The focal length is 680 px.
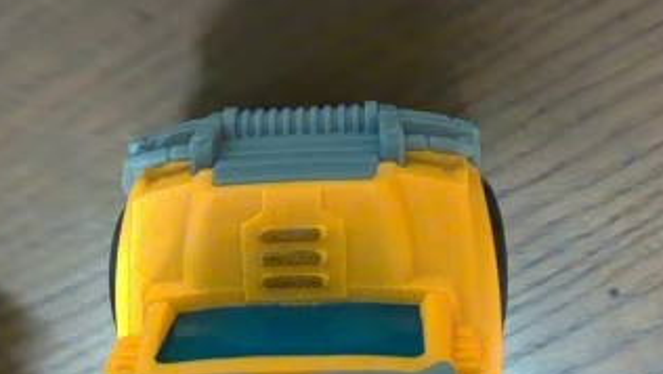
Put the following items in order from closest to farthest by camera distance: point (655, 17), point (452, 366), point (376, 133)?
point (452, 366)
point (376, 133)
point (655, 17)

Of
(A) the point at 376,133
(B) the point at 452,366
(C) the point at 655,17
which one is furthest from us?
(C) the point at 655,17

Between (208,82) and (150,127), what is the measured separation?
0.60 inches

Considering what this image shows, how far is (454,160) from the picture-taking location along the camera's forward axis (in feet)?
0.318

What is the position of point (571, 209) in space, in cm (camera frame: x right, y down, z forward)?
(4.7, 0.4, 13.5)

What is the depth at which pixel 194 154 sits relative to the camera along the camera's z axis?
9.6cm

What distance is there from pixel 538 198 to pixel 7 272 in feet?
0.371

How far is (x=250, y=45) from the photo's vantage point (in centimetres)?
13.2

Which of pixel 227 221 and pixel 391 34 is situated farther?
pixel 391 34

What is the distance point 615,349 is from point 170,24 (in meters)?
0.111

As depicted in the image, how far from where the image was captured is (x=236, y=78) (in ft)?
0.437

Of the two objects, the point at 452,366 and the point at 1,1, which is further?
the point at 1,1

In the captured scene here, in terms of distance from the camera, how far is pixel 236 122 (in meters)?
0.102

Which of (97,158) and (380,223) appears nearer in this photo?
(380,223)

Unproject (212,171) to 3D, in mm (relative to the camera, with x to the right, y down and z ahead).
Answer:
(-16, -2, 93)

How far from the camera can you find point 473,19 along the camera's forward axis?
12.8 centimetres

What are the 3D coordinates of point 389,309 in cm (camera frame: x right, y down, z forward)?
(0.7, 1.5, 8.4)

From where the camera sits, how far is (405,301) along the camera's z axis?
86mm

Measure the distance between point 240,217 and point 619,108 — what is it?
0.080m

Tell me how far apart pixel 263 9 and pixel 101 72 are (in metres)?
0.034

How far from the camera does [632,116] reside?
13.0 centimetres

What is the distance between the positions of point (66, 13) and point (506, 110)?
0.284ft

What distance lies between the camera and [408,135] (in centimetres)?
9.9
